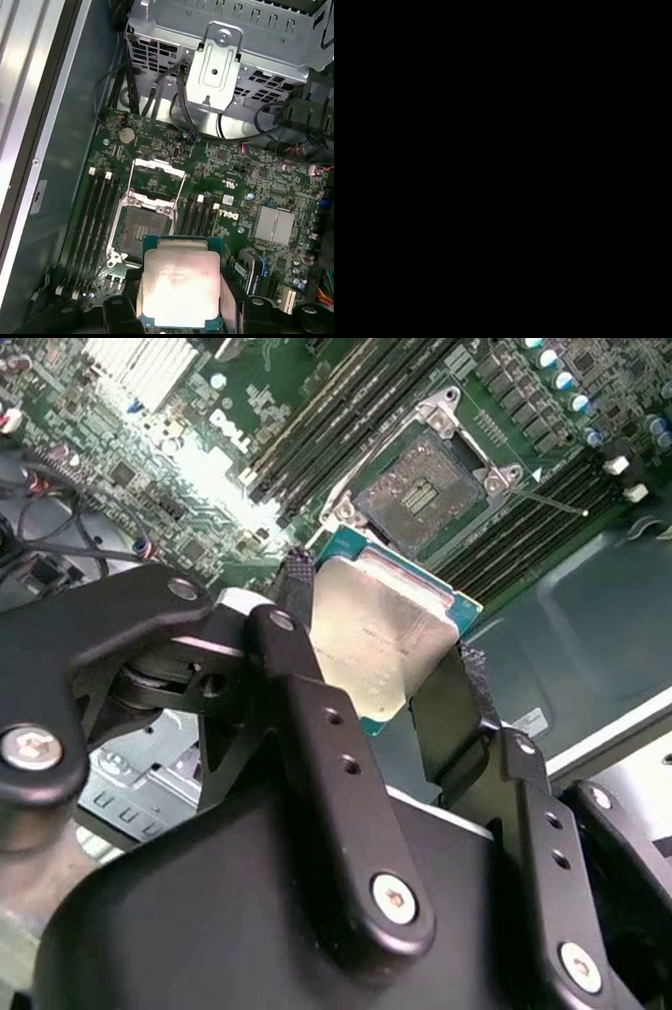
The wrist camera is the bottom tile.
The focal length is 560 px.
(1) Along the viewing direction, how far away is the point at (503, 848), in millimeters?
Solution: The camera is 90 mm from the point at (503, 848).
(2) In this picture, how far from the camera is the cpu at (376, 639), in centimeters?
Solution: 14.8 cm, roughly.
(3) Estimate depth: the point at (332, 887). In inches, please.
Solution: Estimated at 2.4 in.
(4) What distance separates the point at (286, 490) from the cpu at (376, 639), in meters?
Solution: About 0.199 m.
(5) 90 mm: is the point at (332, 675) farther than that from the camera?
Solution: yes
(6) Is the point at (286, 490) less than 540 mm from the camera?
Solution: yes
